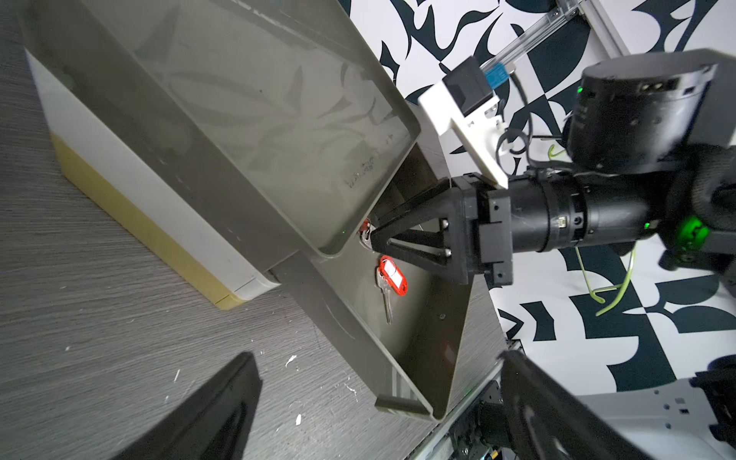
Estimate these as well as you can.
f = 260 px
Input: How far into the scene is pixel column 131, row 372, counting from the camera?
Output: 8.8in
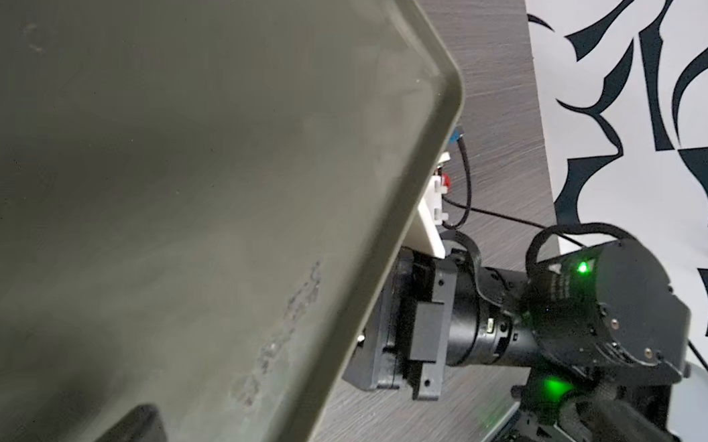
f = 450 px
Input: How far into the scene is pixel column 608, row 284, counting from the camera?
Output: 8.3in
